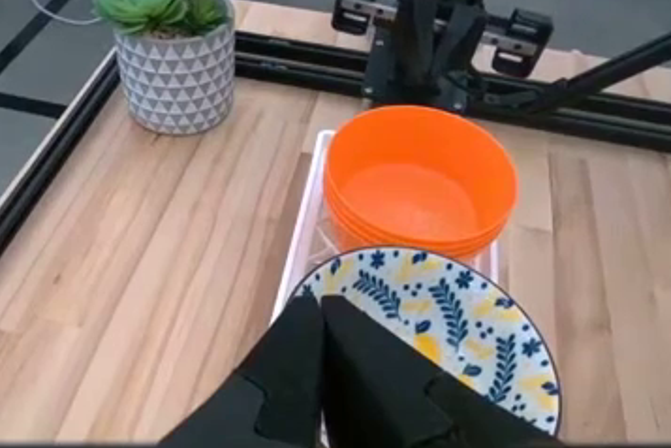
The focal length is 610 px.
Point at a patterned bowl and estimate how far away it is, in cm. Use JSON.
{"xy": [420, 292], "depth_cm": 29.9}
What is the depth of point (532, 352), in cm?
27.0
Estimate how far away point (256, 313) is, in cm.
55.6
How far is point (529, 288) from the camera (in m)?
0.58
